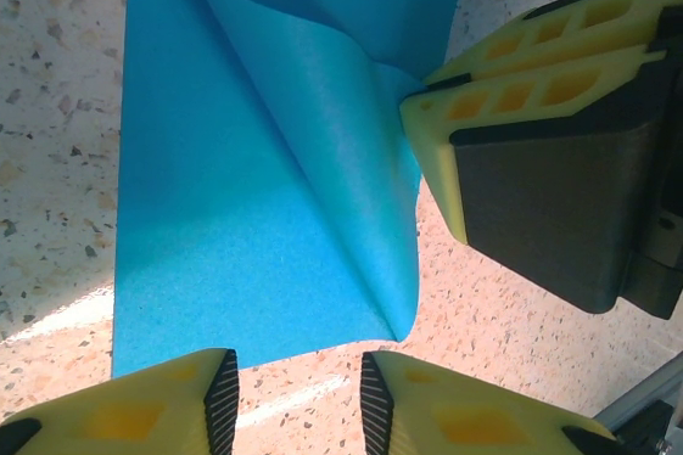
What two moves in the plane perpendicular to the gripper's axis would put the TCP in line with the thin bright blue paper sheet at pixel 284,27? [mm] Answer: left: 4 millimeters; up: 59 millimeters
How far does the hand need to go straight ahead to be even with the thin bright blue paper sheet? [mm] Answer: ~41 millimeters
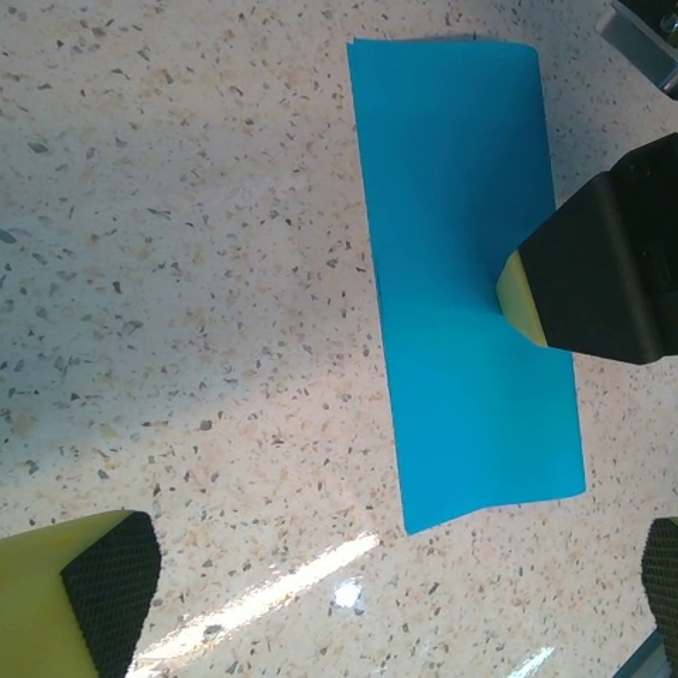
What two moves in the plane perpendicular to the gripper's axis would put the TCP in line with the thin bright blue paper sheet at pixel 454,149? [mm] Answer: right: 22 millimeters; up: 38 millimeters
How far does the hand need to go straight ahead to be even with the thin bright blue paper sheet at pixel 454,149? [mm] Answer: ~181 millimeters
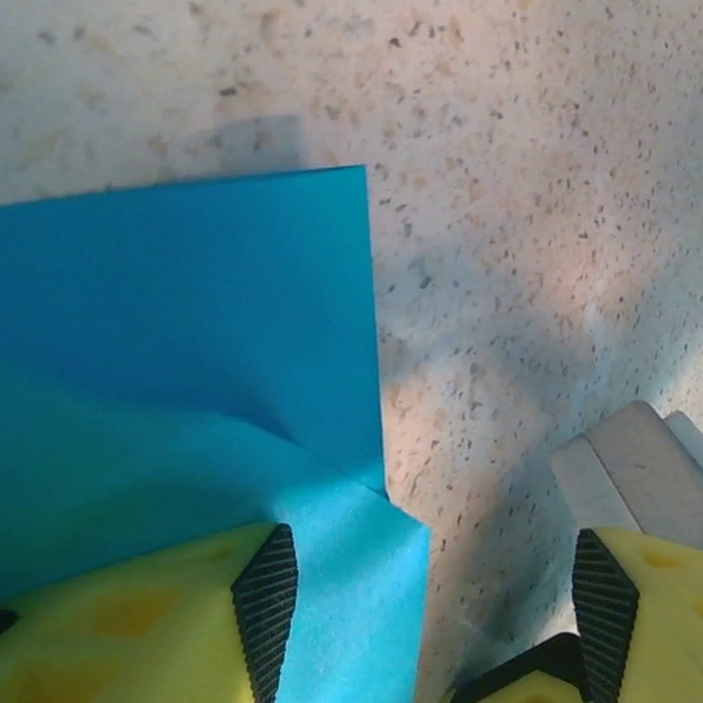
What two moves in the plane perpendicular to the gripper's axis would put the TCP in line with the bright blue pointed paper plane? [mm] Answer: left: 36 millimeters; up: 35 millimeters
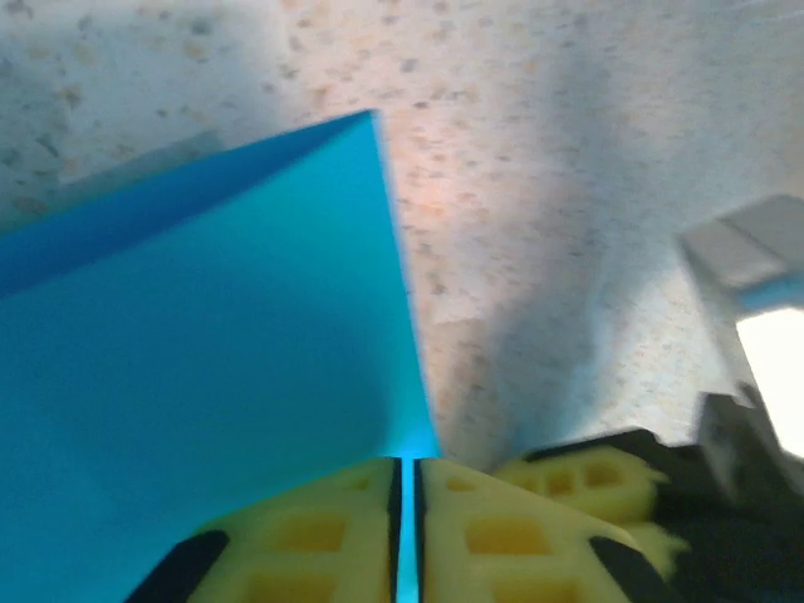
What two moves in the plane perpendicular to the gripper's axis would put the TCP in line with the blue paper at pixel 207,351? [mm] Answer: left: 32 millimeters; up: 31 millimeters
